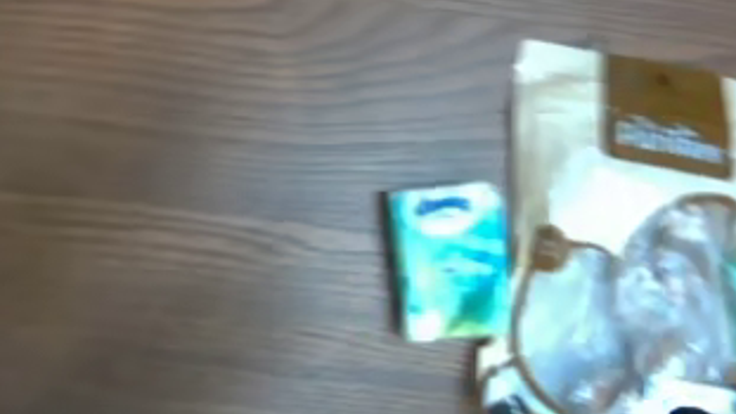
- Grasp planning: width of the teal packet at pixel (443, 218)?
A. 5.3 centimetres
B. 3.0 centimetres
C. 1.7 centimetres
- A
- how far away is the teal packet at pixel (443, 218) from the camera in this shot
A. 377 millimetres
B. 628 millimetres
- A
